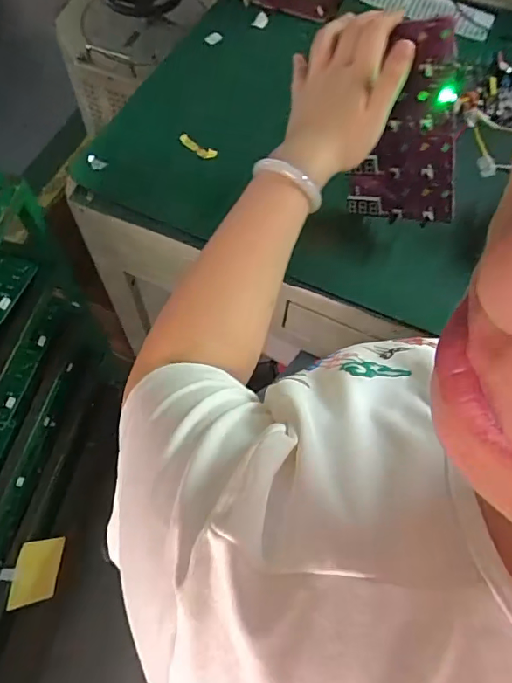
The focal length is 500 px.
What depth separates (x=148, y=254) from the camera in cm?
61.9

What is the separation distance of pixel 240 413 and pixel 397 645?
0.133 metres

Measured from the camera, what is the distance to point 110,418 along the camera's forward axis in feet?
3.379

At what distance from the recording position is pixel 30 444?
80.6 cm

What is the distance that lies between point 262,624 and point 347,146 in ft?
1.165

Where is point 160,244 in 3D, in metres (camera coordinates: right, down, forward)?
(-0.111, -0.113, 0.579)

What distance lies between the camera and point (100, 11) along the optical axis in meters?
0.887

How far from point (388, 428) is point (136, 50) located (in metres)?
0.898

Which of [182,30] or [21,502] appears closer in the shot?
[21,502]

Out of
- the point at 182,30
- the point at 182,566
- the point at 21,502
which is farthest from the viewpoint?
the point at 182,30

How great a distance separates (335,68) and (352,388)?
0.957 feet

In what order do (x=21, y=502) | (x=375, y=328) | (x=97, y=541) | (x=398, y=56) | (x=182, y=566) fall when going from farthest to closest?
(x=97, y=541)
(x=21, y=502)
(x=375, y=328)
(x=398, y=56)
(x=182, y=566)

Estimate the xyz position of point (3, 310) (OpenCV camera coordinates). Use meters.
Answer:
(-0.308, -0.038, 0.610)

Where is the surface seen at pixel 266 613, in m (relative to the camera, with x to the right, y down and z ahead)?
(0.003, 0.080, 0.147)

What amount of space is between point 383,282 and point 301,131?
0.745ft

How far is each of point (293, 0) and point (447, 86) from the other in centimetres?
37.5

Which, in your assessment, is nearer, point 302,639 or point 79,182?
point 302,639

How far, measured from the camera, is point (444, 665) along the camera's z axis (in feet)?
0.459

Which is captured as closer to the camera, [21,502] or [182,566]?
[182,566]

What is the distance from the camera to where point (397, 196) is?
0.524m

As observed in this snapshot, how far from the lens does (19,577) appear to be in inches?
30.04

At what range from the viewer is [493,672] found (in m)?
0.138

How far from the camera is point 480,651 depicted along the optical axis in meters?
0.141
